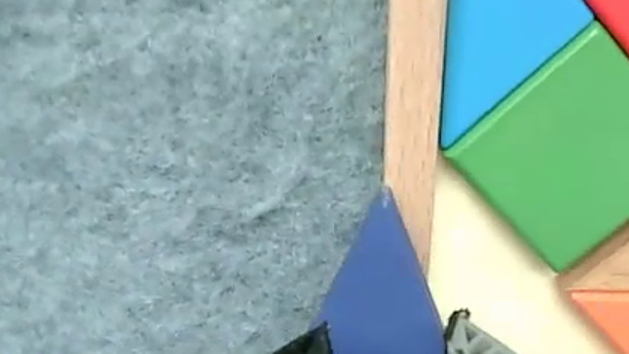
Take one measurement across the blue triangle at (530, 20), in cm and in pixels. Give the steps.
Actual span ≈ 2.4 cm
Edge pixels: (447, 15), (587, 24)
Apparent span = sqrt((587 - 447)^2 + (24 - 15)^2) = 140 px
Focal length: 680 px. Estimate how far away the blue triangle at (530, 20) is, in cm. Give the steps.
Distance = focal length * actual span / apparent span = 680 * 2.4 / 140 = 11.7 cm
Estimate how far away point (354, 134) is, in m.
0.136
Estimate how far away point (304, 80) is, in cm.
13.2
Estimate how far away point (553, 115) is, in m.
0.124
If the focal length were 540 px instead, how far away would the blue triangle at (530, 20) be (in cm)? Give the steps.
Distance = focal length * actual span / apparent span = 540 * 2.4 / 140 = 9.3 cm
